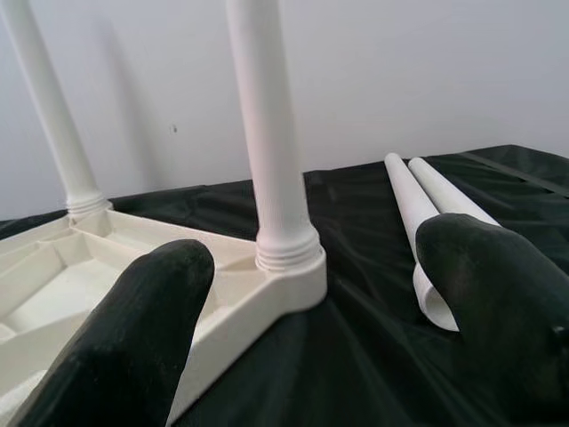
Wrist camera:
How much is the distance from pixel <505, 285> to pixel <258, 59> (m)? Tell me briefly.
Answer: approx 0.187 m
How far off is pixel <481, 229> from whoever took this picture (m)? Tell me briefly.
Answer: About 0.082 m from the camera.
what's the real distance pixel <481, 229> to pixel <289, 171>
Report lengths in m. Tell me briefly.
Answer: They're about 0.166 m apart.
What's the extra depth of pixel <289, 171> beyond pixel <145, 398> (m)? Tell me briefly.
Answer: Just about 0.176 m.
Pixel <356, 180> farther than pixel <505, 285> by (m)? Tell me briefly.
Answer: Pixel <356, 180> is 0.474 m farther back.
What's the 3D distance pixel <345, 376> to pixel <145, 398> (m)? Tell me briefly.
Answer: Roughly 0.170 m.
